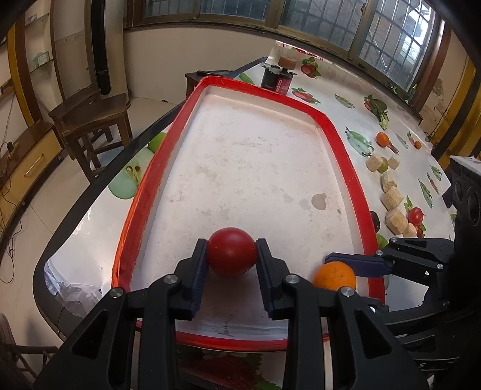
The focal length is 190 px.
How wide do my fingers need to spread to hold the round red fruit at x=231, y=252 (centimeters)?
3.1 cm.
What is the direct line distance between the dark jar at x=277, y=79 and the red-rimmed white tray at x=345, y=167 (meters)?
0.217 m.
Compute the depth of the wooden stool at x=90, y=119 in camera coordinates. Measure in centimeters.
65.9 cm.
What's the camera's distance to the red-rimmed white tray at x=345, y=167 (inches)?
7.9 in.
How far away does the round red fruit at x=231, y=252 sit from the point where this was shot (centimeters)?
10.4 cm.
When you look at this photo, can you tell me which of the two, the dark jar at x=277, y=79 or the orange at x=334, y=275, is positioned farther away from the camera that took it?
The dark jar.
